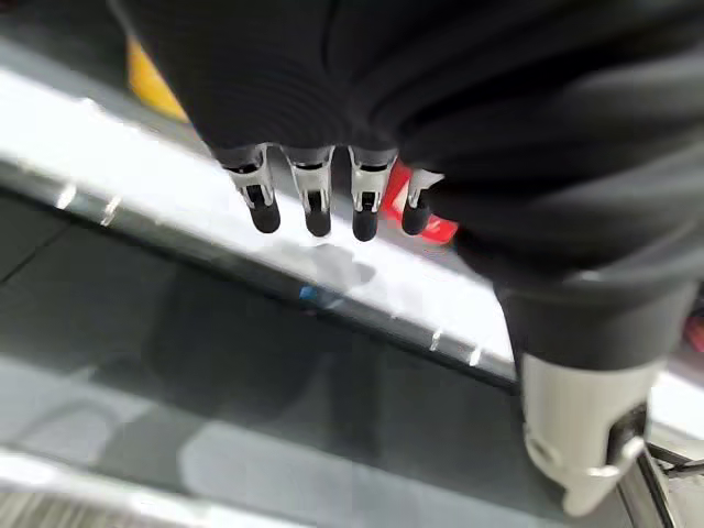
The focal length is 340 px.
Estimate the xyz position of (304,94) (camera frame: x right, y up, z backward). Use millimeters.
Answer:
(-10, 36, -64)

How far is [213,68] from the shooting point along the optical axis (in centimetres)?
6.1

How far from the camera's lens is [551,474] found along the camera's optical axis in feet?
0.293

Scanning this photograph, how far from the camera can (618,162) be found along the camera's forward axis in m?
0.039

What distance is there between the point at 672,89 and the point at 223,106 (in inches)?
2.91

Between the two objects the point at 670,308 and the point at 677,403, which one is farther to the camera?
the point at 677,403

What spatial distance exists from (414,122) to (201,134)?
0.058 metres

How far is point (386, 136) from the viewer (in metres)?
0.067

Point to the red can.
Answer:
(440, 231)

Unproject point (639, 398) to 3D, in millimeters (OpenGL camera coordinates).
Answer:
(57, -22, -68)

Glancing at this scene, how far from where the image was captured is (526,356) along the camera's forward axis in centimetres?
6.6

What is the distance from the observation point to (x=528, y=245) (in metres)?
0.051

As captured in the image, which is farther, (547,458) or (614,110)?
(547,458)

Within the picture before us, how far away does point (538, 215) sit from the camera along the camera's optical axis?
0.149ft

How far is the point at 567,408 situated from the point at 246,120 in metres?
0.090

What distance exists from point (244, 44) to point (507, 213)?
49 millimetres

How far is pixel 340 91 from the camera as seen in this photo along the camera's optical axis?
6.0 cm
